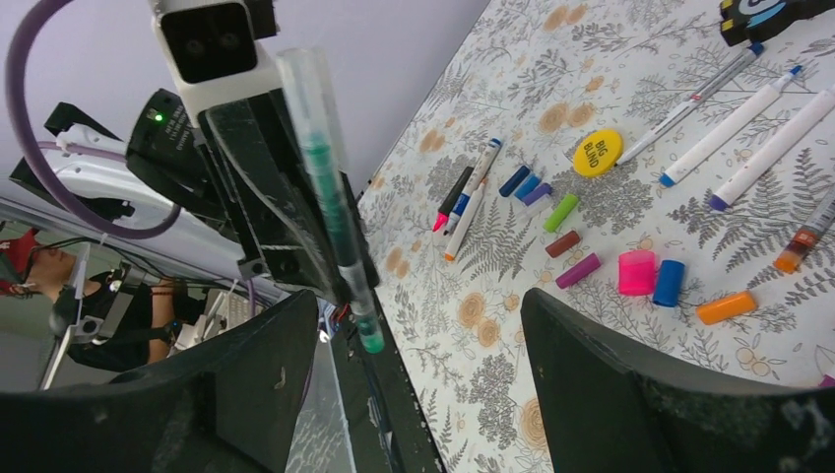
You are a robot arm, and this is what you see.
Q: Is the yellow disc at <598, 153>'s width under 0.1 meters?
[A] Yes
[B] No
A: [A] Yes
Q: Estimate the true distance between the desk at <462, 384> and the yellow disc at <598, 153>.
[A] 0.262 meters
[B] 0.473 meters
A: [A] 0.262 meters
